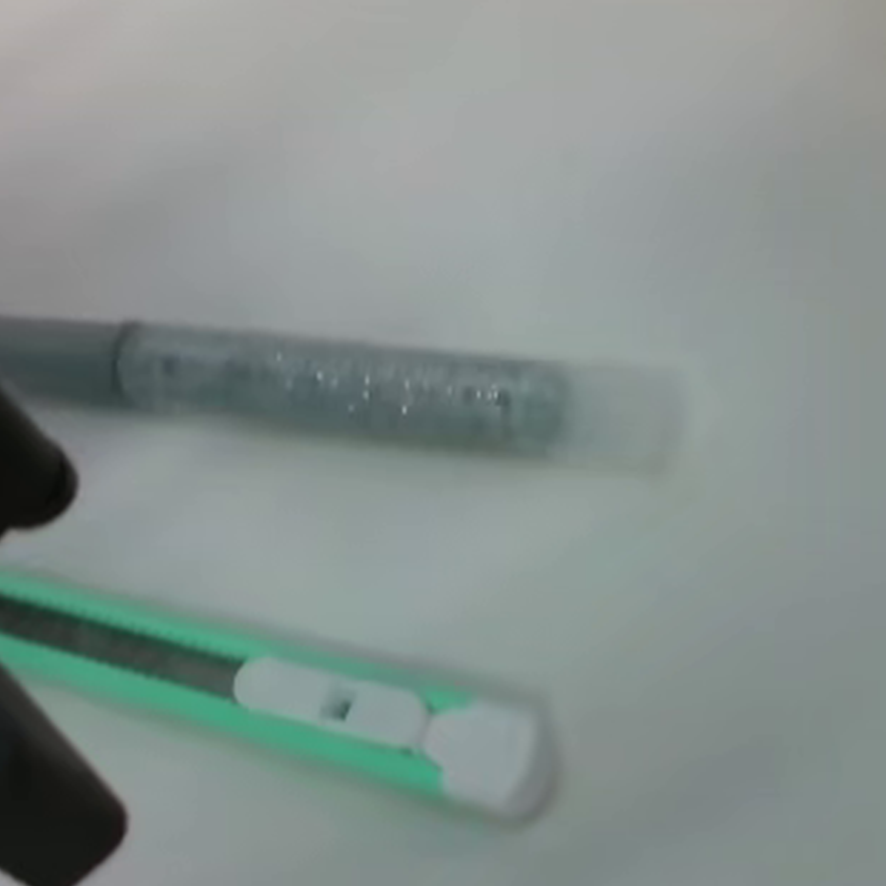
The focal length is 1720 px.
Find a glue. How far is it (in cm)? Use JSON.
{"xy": [332, 387], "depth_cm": 28.9}
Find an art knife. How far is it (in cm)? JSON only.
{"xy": [290, 698], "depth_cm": 25.6}
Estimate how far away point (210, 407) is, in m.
0.299
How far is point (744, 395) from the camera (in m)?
0.272
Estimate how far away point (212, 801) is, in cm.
26.8
